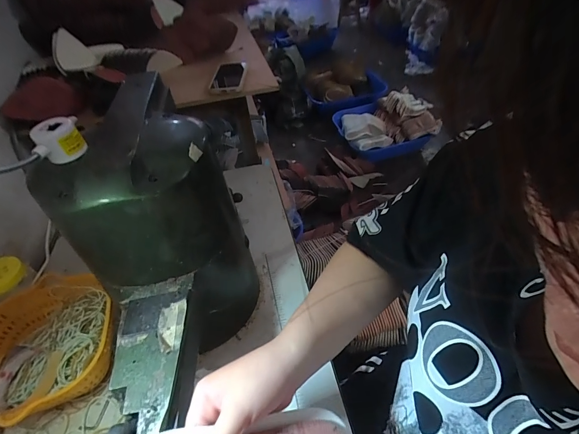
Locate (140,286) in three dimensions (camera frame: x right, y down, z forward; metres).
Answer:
(-0.182, 0.084, 0.382)

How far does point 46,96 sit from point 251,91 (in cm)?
41.8

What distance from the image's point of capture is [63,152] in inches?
12.63

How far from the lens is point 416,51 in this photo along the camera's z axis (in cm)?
209.7

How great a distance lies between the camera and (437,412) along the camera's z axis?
0.239m

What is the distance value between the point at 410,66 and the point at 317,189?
3.801 ft

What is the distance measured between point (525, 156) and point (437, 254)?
0.332 feet

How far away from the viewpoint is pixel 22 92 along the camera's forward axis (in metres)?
0.633

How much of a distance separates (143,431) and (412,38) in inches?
97.23

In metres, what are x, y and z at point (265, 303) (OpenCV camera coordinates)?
(-0.043, 0.155, 0.559)

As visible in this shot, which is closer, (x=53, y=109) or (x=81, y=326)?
(x=81, y=326)

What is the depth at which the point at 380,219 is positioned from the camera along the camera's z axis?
15.33 inches

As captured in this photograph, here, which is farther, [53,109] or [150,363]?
[53,109]

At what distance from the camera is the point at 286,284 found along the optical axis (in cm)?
58.0

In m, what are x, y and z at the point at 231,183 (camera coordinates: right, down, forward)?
(-0.141, -0.082, 0.765)

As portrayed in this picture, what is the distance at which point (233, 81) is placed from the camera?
0.838 metres

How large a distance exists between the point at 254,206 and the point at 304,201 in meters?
0.854

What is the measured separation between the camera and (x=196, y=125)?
40.9 centimetres

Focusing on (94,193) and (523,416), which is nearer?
(523,416)

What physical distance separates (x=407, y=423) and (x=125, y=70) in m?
0.837

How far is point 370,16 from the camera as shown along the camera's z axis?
2022 mm

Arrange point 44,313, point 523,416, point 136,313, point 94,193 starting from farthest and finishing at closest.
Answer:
point 44,313 → point 136,313 → point 94,193 → point 523,416

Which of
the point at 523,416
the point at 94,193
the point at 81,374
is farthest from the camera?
the point at 81,374
